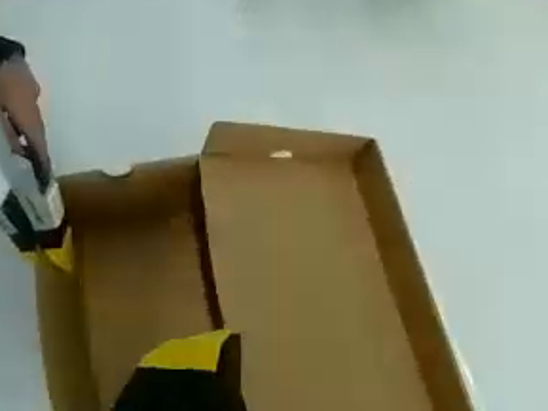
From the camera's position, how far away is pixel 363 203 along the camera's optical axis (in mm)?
362

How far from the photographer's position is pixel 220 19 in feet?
1.739

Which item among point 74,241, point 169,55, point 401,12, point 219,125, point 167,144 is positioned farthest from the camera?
point 401,12

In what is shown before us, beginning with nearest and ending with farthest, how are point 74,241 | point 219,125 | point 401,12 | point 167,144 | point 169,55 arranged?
1. point 219,125
2. point 74,241
3. point 167,144
4. point 169,55
5. point 401,12

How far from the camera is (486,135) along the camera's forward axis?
465 millimetres

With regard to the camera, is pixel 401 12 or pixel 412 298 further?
pixel 401 12

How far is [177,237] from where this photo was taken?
1.266 feet

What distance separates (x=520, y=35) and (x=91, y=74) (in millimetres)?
708

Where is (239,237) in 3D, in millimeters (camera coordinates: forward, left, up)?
(303, 26, -24)

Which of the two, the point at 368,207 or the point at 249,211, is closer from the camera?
the point at 249,211

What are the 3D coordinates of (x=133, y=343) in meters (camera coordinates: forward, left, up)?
(0.339, 0.137, -0.125)

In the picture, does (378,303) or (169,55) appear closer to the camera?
(378,303)

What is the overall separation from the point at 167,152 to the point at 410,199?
0.897 ft

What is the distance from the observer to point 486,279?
37.9 centimetres

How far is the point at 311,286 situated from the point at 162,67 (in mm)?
345

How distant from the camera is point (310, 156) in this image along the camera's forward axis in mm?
354

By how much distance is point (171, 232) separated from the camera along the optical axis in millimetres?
388

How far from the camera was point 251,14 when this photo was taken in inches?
21.21

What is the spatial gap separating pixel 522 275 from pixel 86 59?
2.023ft

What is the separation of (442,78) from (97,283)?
19.81 inches

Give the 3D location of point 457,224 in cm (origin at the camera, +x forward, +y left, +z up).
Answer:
(40.7, -20.0, -2.3)

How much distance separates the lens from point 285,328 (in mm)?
284

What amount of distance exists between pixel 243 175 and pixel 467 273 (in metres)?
0.251
